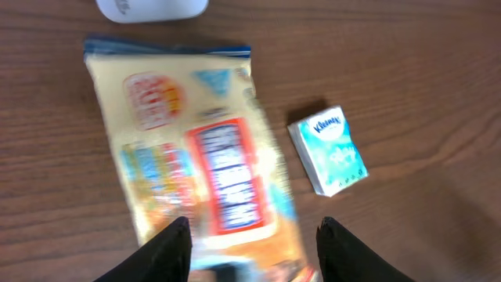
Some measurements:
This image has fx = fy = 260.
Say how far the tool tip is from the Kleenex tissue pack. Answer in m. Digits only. 0.153
